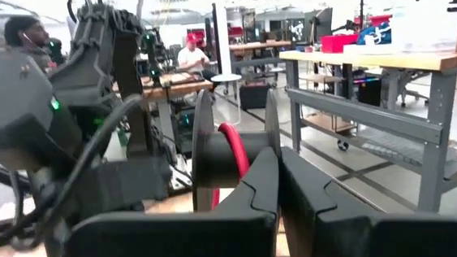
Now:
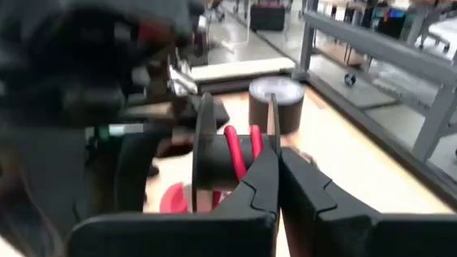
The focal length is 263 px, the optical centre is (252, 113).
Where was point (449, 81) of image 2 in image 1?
[431, 138]
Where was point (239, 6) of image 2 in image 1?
[229, 89]
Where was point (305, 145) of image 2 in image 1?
hidden
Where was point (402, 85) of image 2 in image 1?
[390, 146]
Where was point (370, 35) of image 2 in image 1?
[350, 104]
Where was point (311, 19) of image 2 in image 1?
[295, 94]
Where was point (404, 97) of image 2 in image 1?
[395, 156]
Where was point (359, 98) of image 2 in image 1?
[353, 162]
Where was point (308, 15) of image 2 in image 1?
[291, 92]
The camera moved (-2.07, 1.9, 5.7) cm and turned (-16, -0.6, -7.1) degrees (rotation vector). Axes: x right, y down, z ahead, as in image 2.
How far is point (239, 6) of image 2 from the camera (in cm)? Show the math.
Same point in image 1: (229, 89)
Lens distortion: small
With the camera's turn undone = (229, 89) rotated by (16, 0.6, 7.1) degrees = (238, 8)
Shift in y = 8 − 6 = 2 px, too small to triangulate
Depth by eye ≈ 449.3 cm
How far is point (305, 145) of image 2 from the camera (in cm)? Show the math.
Same point in image 1: hidden, so can't triangulate
Depth by eye ≈ 48.0 cm
